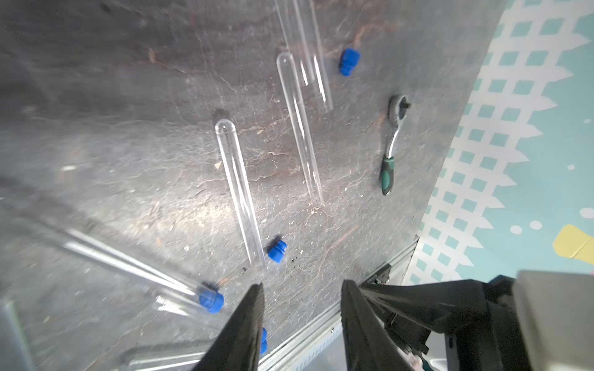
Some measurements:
Need depth of the spot at x=104, y=13 from the camera. [inches] Roughly is fine. Number only.
4
the camera and the spot at x=244, y=14 less than 10 inches apart? Reply YES or NO.
YES
Is the spot at x=536, y=228 or the spot at x=473, y=254 the nearer one?
spot at x=536, y=228
What's the distance from my viewpoint to the spot at x=219, y=102? [inches] Roughly is fine. Number only.
6
Need the farther of the spot at x=110, y=207 and the spot at x=365, y=219 from the camera.
spot at x=365, y=219
